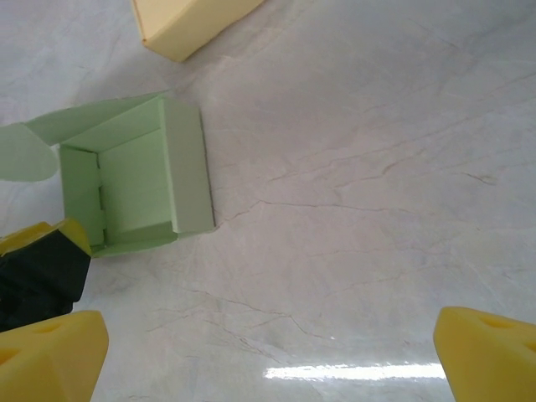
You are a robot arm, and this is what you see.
Relative to the jaws, the side-to-side position of the green box at <134, 180> is 5 in left.
The planar move that aligns the end effector with the yellow box at <184, 25> is 2 in left and 3 in up.
The depth of the yellow box at <184, 25> is 10 in.
